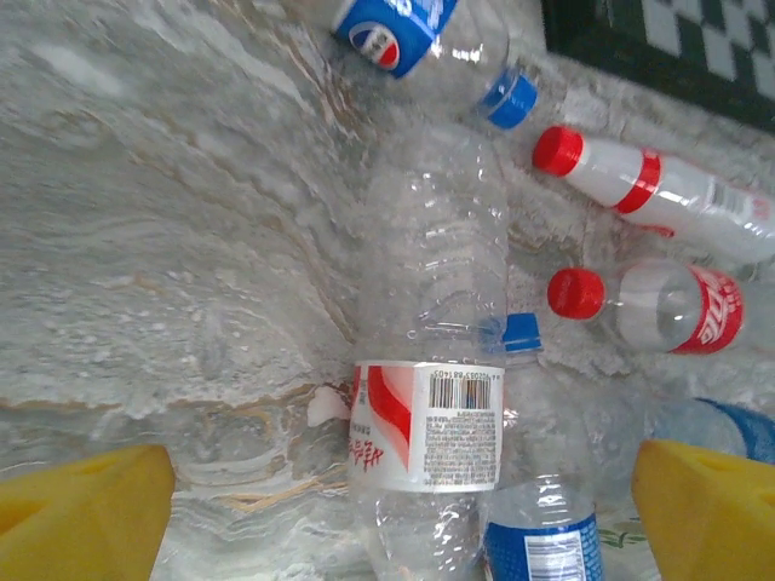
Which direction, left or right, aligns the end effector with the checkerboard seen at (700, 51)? Right.
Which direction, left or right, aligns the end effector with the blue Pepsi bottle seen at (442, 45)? Right.
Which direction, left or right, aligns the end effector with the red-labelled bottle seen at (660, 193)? Right.
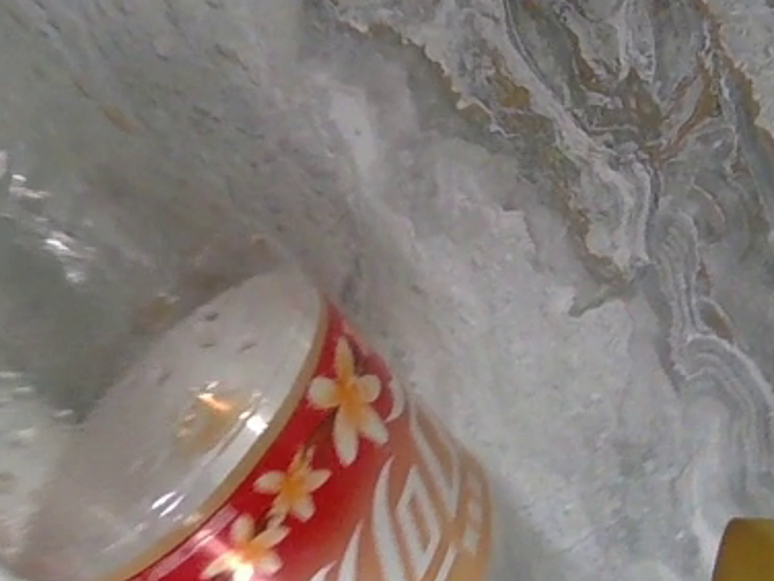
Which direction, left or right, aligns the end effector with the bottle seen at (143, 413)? Left.
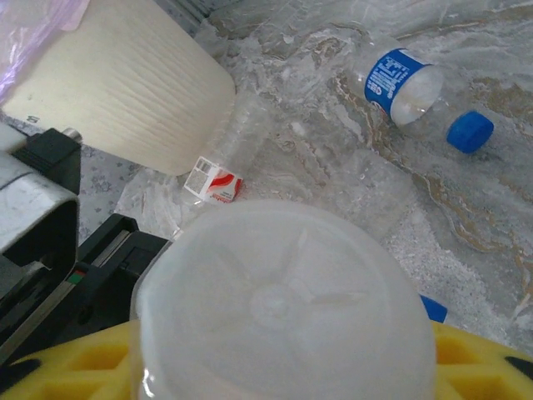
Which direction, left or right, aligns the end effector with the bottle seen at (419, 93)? Right.
